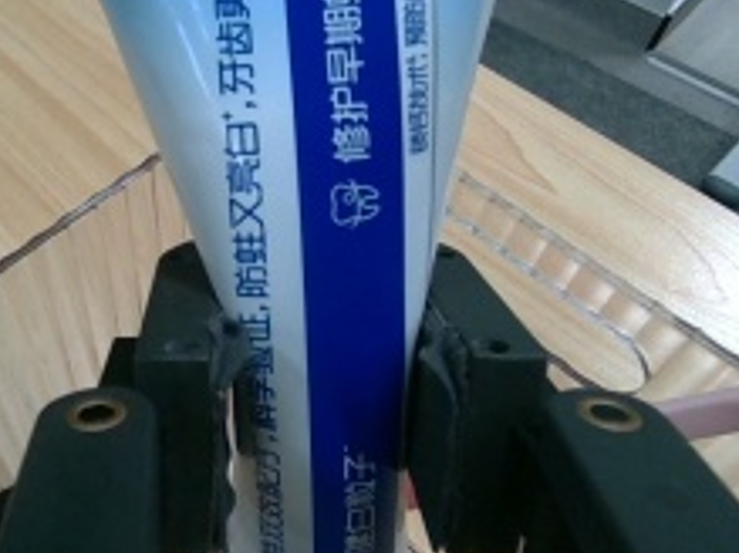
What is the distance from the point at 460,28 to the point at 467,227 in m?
0.197

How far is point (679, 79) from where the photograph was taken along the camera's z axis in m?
1.438

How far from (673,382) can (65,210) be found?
212 millimetres

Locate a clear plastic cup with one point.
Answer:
(35, 338)

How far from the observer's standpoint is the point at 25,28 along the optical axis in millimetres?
311

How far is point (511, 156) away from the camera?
311 millimetres

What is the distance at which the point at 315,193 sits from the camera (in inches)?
3.01

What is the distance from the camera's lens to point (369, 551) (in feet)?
0.302

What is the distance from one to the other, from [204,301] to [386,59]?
0.111 feet

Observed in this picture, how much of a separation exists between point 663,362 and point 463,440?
199 mm

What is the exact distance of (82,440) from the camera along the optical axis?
0.206 ft

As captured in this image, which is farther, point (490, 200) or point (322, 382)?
point (490, 200)

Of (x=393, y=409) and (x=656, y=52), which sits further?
(x=656, y=52)

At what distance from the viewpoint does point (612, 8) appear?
1469mm

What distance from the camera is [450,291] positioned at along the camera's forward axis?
91 millimetres

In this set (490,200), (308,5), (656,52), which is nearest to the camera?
(308,5)

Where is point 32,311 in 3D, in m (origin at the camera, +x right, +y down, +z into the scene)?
(-0.058, 0.006, 0.120)

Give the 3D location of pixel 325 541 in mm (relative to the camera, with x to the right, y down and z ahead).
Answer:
(-6, 32, 90)
